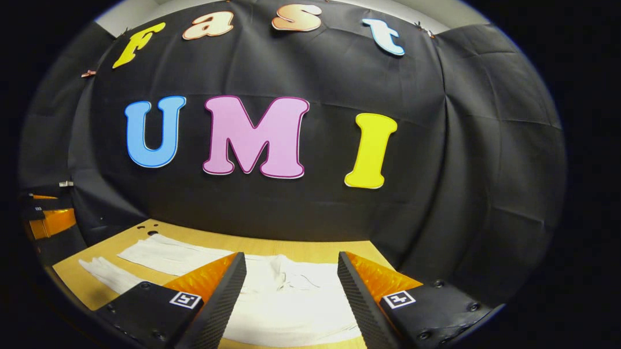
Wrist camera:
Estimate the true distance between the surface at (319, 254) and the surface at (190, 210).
It's about 52.9 cm.
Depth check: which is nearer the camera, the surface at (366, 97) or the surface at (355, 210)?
It looks like the surface at (366, 97) is nearer.
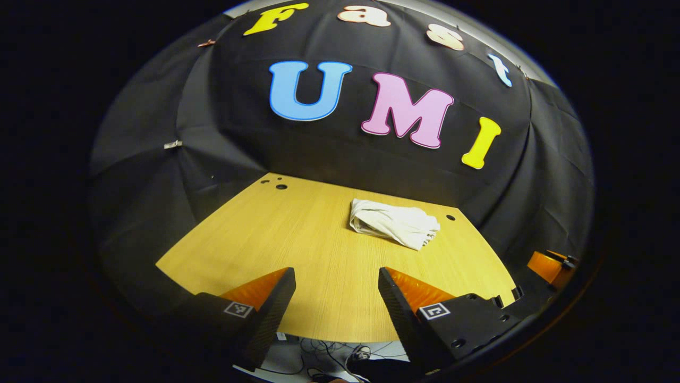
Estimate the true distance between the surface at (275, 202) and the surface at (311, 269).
It's about 36.0 cm.
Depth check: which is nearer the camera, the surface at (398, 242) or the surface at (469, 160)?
It looks like the surface at (398, 242) is nearer.
